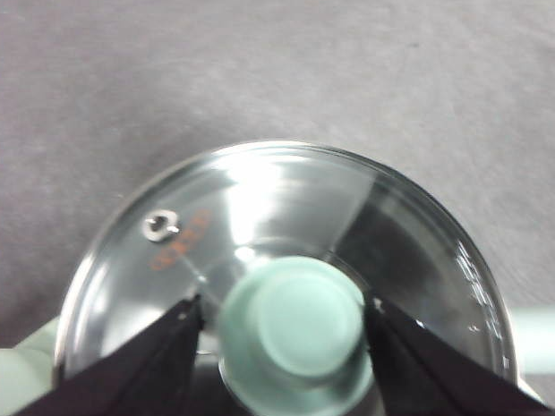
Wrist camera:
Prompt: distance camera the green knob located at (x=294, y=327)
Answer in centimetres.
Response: Around 10.3 centimetres.

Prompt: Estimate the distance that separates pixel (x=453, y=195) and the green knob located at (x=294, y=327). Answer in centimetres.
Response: It's about 27.1 centimetres.

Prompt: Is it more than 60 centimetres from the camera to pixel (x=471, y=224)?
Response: no

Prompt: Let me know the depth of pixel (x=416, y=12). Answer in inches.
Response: Approximately 16.0 inches.

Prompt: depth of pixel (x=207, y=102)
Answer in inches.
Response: 13.9 inches from the camera.

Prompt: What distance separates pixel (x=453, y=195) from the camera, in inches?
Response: 13.0 inches or so.

